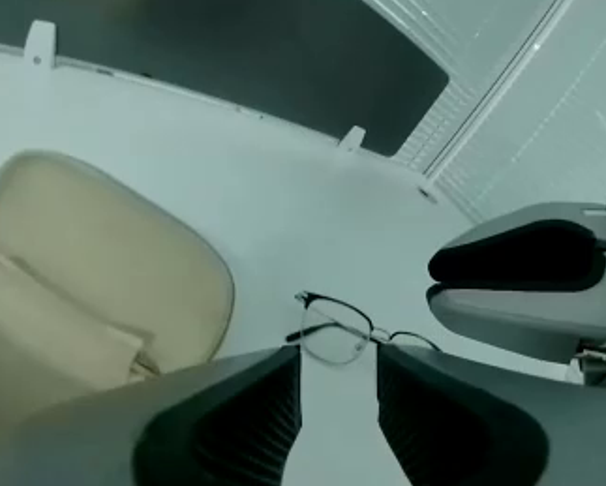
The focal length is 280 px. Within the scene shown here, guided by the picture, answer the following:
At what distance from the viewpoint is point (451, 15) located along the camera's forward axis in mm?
437

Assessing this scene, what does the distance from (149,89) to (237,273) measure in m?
0.320

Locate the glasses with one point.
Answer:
(346, 331)

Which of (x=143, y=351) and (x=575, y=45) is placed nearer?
(x=143, y=351)

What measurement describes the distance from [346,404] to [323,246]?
0.159 m

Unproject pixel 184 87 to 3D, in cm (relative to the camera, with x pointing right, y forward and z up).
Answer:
(-18.3, 37.5, 22.8)

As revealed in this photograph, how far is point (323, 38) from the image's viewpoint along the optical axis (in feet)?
1.238

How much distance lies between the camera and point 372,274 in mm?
307

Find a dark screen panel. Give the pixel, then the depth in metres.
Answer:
(209, 19), 0.310 metres

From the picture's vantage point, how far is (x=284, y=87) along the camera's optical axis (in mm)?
427

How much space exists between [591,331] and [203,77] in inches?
19.20

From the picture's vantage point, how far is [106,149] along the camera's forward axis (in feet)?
0.804

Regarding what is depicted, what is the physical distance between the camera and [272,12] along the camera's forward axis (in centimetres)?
32.6

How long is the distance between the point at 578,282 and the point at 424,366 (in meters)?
0.092

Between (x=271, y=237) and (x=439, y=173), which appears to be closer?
(x=271, y=237)

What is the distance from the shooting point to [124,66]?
12.62 inches

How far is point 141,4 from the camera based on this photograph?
266 mm

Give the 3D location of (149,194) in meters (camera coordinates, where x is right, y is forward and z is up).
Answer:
(-0.138, 0.238, 0.041)

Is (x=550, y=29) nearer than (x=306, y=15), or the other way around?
(x=306, y=15)
